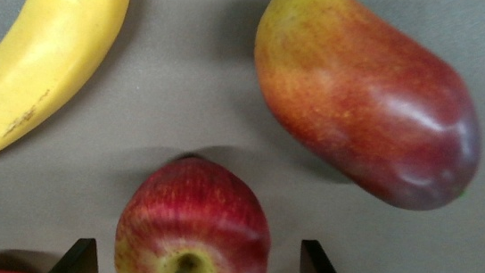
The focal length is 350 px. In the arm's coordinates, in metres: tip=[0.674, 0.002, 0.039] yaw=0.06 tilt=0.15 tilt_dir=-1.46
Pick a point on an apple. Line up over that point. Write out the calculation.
Apple: pixel (193, 244)
Going straight down, the gripper lands at: (198, 258)
Gap right in the picture: about -0.001 m
Gap up in the picture: about 0.021 m
Picture right, in the arm's axes = (cos(yaw), sin(yaw)) = (cos(0.06), sin(0.06)) = (0.998, 0.060)
Picture up, in the arm's axes = (-sin(yaw), cos(yaw)) = (-0.060, 0.998)
Move = gap right * picture right + gap up * picture up = -0.001 * (0.998, 0.060) + 0.021 * (-0.060, 0.998) = (-0.002, 0.021) m
Goal = tip + move = (0.674, 0.002) + (-0.002, 0.021) = (0.672, 0.023) m
Length of the move = sqrt((-0.002)^2 + 0.021^2) = 0.021 m
Lined up already (within 0.02 m)? 0.021 >= 0.02, so no
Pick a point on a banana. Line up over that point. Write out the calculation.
Banana: pixel (61, 35)
Going straight down, the gripper lands at: (198, 258)
Gap right in the picture: about -0.053 m
Gap up in the picture: about 0.104 m
Picture right, in the arm's axes = (cos(yaw), sin(yaw)) = (cos(0.06), sin(0.06)) = (0.998, 0.060)
Picture up, in the arm's axes = (-sin(yaw), cos(yaw)) = (-0.060, 0.998)
Move = gap right * picture right + gap up * picture up = -0.053 * (0.998, 0.060) + 0.104 * (-0.060, 0.998) = (-0.059, 0.101) m
Goal = tip + move = (0.674, 0.002) + (-0.059, 0.101) = (0.615, 0.103) m
Length of the move = sqrt((-0.059)^2 + 0.101^2) = 0.117 m
Lined up already (within 0.02 m)? 0.117 >= 0.02, so no
